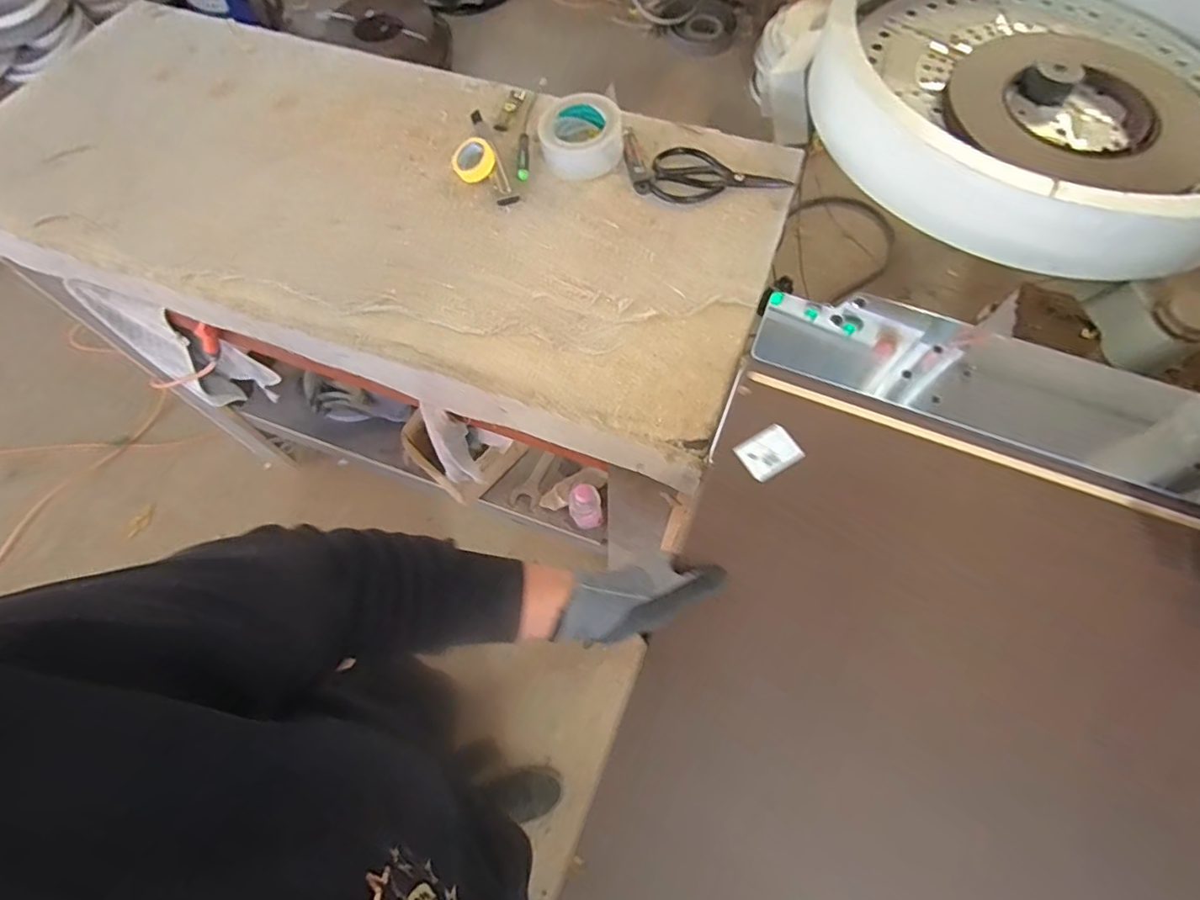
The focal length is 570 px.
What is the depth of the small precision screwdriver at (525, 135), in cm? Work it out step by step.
Edge pixels: (541, 78), (521, 182)
Real size across the view ~ 15.3 cm
Size in the image = sqrt((541 - 521)**2 + (182 - 78)**2) = 106 px
Distance from the camera = focal length * real size / size in the image = 570 * 15.3 / 106 = 82.3 cm
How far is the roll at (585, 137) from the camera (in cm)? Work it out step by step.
Edge pixels: (580, 93), (580, 181)
Real size across the view ~ 12.2 cm
Size in the image = 181 - 93 = 88 px
Distance from the camera = focal length * real size / size in the image = 570 * 12.2 / 88 = 79.0 cm
